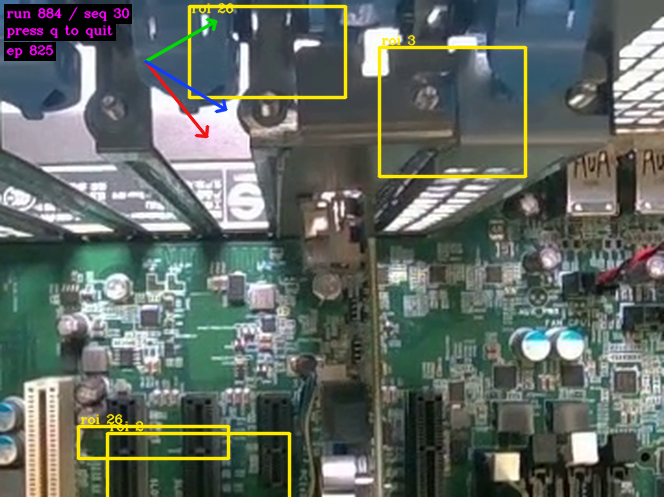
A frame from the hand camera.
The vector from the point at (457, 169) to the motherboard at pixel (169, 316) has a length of 11 cm.
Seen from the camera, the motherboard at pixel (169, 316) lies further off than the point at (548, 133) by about 10 cm.
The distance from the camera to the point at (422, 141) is 10 cm.
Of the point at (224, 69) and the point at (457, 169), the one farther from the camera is the point at (457, 169).
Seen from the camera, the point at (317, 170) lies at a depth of 12 cm.
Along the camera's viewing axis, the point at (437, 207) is 15 cm out.
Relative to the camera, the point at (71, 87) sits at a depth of 9 cm.
